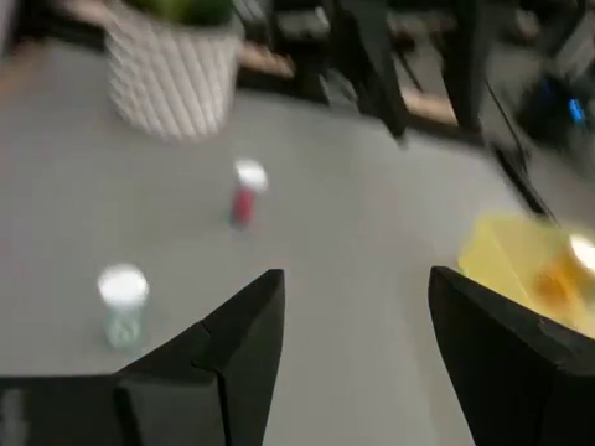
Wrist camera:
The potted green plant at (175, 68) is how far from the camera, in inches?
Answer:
Looks like 15.8 in.
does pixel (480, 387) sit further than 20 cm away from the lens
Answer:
no
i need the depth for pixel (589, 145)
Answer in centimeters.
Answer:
Looks like 327.2 cm.
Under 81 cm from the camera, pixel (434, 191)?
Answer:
yes
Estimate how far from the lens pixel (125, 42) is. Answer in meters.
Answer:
The camera is 0.393 m from pixel (125, 42).
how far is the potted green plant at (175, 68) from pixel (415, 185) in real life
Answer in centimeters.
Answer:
About 32.4 cm apart.
